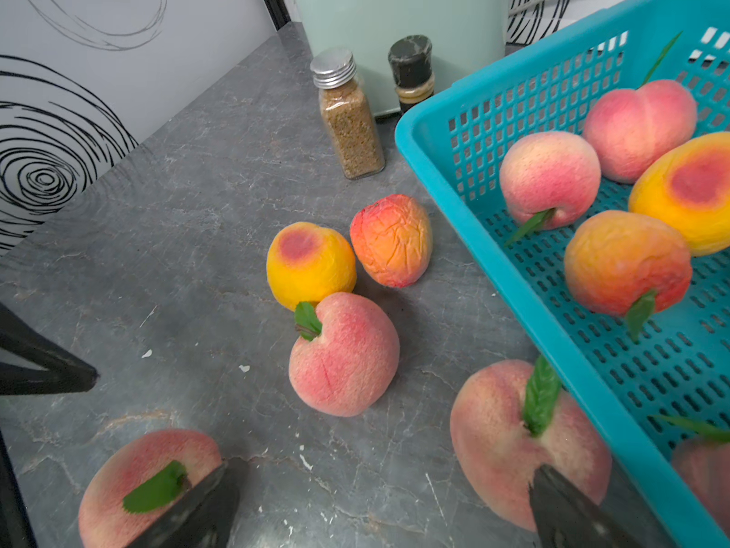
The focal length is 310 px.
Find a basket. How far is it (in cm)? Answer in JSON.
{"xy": [525, 66], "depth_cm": 23.8}
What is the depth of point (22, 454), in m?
0.286
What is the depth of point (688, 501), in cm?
10.0
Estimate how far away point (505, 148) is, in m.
0.275
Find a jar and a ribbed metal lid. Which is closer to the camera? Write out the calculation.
Jar: at (351, 124), depth ≈ 31.1 cm
Ribbed metal lid: at (334, 67), depth ≈ 27.7 cm
Depths: 27.7 < 31.1
Answer: ribbed metal lid
